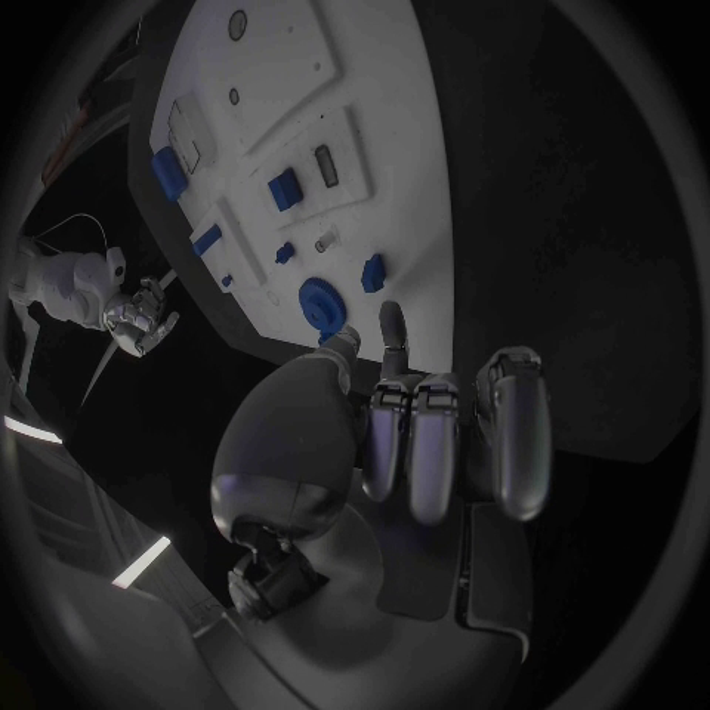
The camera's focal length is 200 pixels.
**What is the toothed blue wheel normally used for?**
Transmitting rotation, as a gear

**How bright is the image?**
Dim, with dark surroundings

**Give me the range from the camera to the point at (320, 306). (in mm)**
212

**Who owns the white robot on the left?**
Can't tell from the photo

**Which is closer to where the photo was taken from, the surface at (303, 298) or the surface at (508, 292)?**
surface at (508, 292)

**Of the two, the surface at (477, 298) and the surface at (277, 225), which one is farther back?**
surface at (277, 225)

